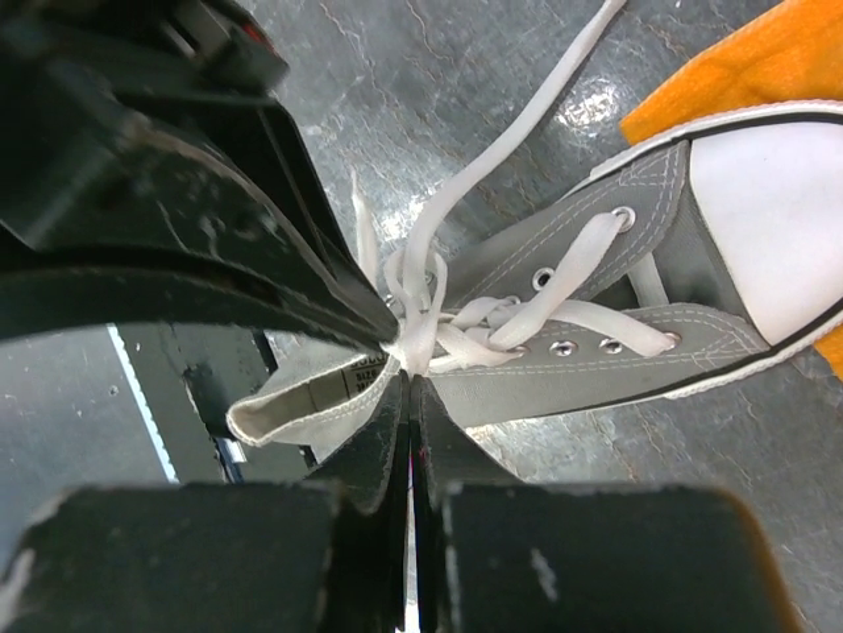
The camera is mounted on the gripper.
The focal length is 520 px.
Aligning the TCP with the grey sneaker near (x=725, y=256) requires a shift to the right.
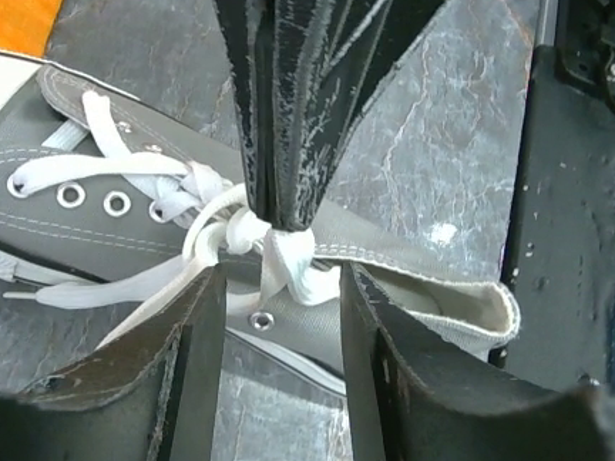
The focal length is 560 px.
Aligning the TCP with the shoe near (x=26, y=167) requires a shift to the left.
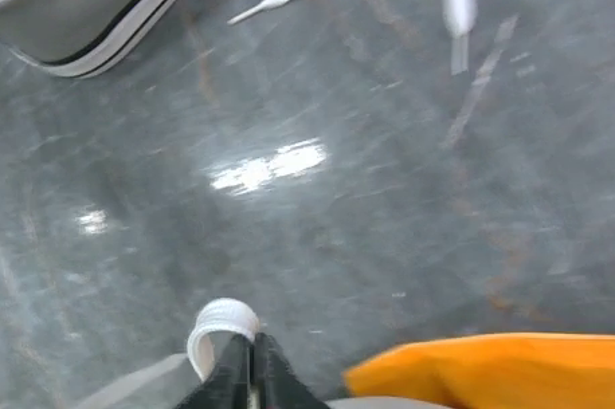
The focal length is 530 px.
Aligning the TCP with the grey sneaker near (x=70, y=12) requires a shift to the left.
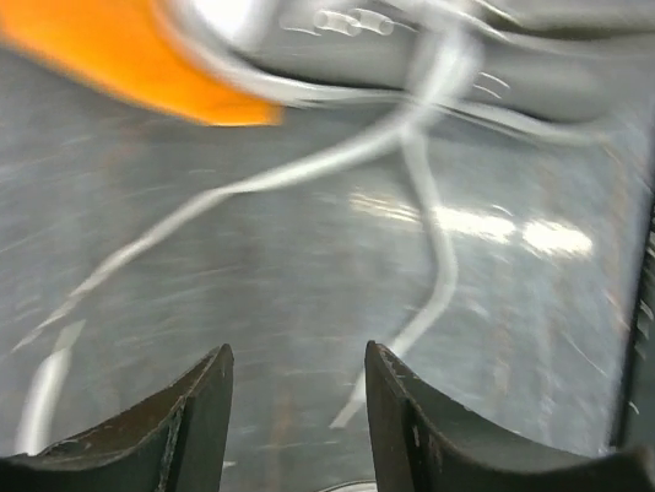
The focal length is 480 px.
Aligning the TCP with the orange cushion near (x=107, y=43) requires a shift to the left.
